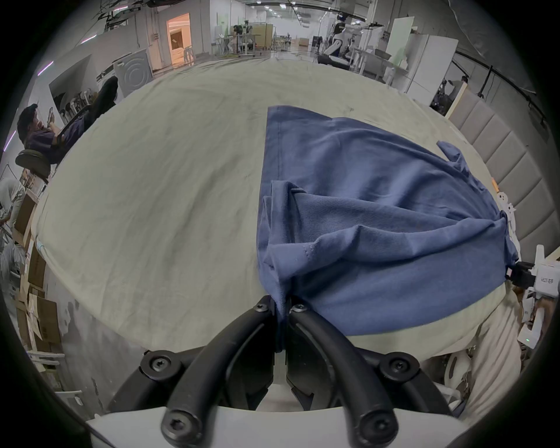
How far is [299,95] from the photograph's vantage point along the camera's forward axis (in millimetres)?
277

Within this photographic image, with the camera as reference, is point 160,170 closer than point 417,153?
Yes

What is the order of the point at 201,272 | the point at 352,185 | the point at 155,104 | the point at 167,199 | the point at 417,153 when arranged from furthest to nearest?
the point at 155,104, the point at 417,153, the point at 352,185, the point at 167,199, the point at 201,272

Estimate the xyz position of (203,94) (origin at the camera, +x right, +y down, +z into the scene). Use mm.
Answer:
(-174, -296, 273)

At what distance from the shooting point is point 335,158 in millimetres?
179

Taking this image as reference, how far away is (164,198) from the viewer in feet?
0.458

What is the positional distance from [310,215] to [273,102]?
0.240 m

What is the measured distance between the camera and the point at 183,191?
0.474 feet

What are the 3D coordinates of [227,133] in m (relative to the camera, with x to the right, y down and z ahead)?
(-0.069, -0.120, 0.191)

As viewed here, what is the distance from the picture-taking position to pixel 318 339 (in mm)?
61

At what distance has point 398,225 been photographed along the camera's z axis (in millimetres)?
144

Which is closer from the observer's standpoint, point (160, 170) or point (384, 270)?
point (384, 270)

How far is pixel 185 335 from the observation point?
9.0 cm

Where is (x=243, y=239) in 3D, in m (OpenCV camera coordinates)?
(-0.028, 0.012, 0.127)

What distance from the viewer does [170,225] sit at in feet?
0.417

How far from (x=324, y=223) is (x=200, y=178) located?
5.06 inches

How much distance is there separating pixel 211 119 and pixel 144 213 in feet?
0.570

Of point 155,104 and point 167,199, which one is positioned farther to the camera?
point 155,104

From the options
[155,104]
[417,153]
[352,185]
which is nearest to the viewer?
[352,185]

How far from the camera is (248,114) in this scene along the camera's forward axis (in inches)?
8.62

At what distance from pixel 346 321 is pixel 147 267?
173 mm

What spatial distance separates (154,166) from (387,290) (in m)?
0.289

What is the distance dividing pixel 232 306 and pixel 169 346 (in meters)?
0.063
